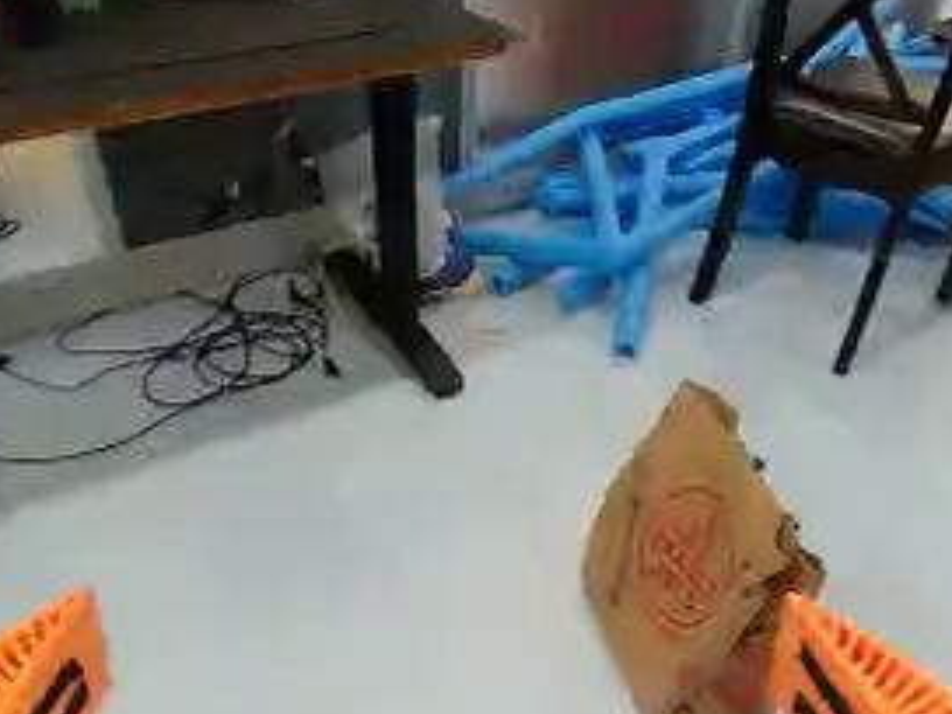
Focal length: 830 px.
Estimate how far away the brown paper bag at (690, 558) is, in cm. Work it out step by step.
Real span ~ 39.3 cm
Edges: (635, 448), (766, 711)
Apparent span = sqrt((766 - 635)**2 + (711 - 448)**2) = 294 px
Distance from the camera = focal length * real span / apparent span = 830 * 39.3 / 294 = 110.9 cm
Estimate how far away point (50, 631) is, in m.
0.157
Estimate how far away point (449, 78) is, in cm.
192.9
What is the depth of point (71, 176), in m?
1.630
